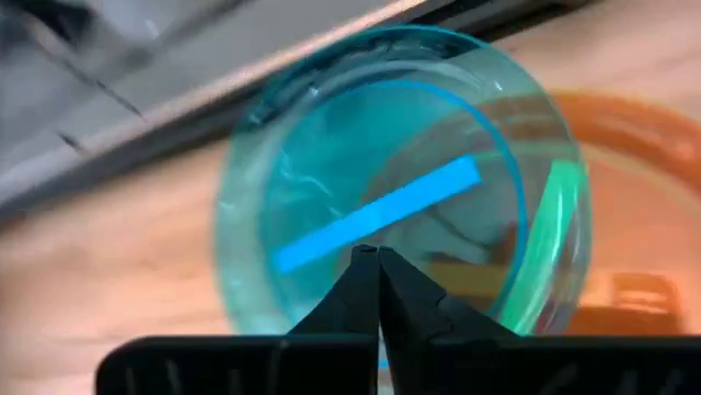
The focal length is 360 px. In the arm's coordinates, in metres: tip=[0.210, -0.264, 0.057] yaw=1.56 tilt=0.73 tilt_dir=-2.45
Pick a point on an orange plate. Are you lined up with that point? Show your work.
Orange plate: at (646, 198)
Where the gripper would land if lowered straight down: (432, 260)
Offset right in the picture: about 0.079 m
Offset up in the picture: about 0.023 m
Picture right, in the arm's axes = (cos(yaw), sin(yaw)) = (cos(1.56), sin(1.56)) = (0.011, 1.000)
Picture up, in the arm's axes = (-sin(yaw), cos(yaw)) = (-1.000, 0.011)
Move = offset right * picture right + offset up * picture up = 0.079 * (0.011, 1.000) + 0.023 * (-1.000, 0.011) = (-0.022, 0.079) m
Goal = tip + move = (0.210, -0.264) + (-0.022, 0.079) = (0.188, -0.185) m
Distance to move = sqrt((-0.022)^2 + 0.079^2) = 0.082 m
Lined up (within 0.02 m)? 0.082 >= 0.02, so no
